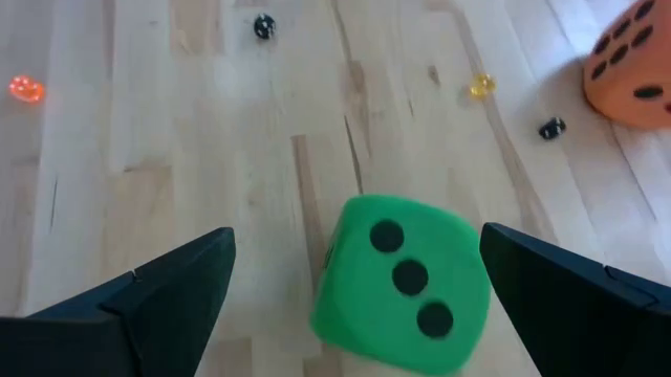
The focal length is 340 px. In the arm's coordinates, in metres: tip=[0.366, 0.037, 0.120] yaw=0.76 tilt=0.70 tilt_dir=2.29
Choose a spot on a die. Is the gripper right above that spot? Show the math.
Die: pixel (402, 283)
Spot straight below the gripper: (352, 264)
Error right in the image ≈ 0.023 m
Error up in the image ≈ -0.008 m
Image right, in the arm's axes = (cos(yaw), sin(yaw)) = (cos(0.76), sin(0.76)) = (0.725, 0.689)
Image up, in the arm's axes = (-sin(yaw), cos(yaw)) = (-0.689, 0.725)
Move = error right · image right + error up · image up = 0.023 · (0.725, 0.689) + (-0.008) · (-0.689, 0.725) = (0.022, 0.010) m
Goal = tip + move = (0.366, 0.037) + (0.022, 0.010) = (0.388, 0.047) m
Length of the move = √(0.022² + 0.010²) = 0.024 m
Lined up (within 0.02 m)? 0.024 ≥ 0.02, so no
